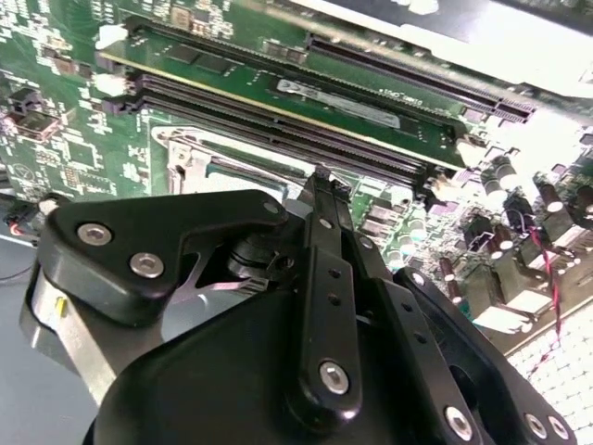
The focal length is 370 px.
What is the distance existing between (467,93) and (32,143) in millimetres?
217

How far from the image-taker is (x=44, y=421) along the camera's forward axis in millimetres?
213

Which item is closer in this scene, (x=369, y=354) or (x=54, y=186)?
(x=369, y=354)

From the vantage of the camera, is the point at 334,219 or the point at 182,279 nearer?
the point at 182,279

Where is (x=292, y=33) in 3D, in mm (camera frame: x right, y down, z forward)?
(-1, -71, 139)

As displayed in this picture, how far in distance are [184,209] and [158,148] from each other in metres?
0.110

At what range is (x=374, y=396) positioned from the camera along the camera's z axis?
0.232 feet

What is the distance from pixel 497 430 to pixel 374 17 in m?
0.089

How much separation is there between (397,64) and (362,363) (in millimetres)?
104

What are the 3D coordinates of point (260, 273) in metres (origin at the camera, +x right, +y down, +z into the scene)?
(-0.010, 0.016, 0.111)

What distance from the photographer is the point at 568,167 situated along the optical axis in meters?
0.158

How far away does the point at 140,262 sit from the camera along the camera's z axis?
0.232 feet

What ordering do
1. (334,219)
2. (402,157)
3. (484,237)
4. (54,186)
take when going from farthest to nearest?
(54,186) → (484,237) → (402,157) → (334,219)

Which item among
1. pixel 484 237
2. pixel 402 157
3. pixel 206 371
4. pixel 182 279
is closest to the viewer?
pixel 206 371

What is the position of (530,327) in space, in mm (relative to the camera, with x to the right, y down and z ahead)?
(123, 56, 189)

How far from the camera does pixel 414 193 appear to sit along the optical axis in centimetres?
16.9

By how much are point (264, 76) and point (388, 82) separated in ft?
0.162

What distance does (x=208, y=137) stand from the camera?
6.92 inches

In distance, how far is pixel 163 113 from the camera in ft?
0.568

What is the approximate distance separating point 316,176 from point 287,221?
1.60 inches

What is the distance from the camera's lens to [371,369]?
0.077m

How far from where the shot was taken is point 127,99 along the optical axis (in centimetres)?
15.6

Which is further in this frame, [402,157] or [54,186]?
[54,186]
